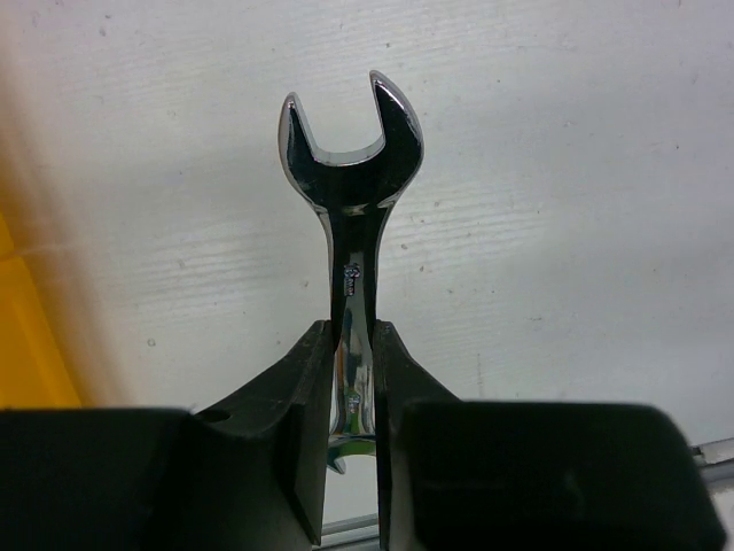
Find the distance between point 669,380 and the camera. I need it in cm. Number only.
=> 27
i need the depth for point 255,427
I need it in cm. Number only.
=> 6
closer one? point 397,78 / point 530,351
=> point 397,78
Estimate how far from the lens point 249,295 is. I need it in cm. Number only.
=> 23
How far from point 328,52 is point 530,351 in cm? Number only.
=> 19
